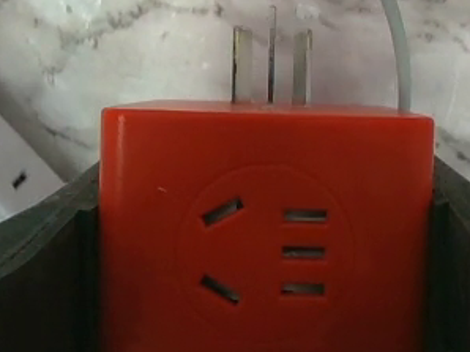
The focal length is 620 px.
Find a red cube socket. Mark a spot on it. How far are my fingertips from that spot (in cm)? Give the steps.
Where the fingertips would meet: at (272, 167), depth ≈ 14.9 cm
Red cube socket: at (264, 228), depth ≈ 10.4 cm
Forward = object depth − fingertip depth = 10.4 − 14.9 = -4.5 cm
Right of the fingertips ≈ 0.0 cm
Down from the fingertips ≈ 0.4 cm
Distance = √(forward² + right² + down²) = √((-4.5)² + 0.0² + 0.4²) = 4.5 cm
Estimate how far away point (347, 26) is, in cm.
17.8
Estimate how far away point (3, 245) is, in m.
0.09
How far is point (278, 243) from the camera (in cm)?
10.4
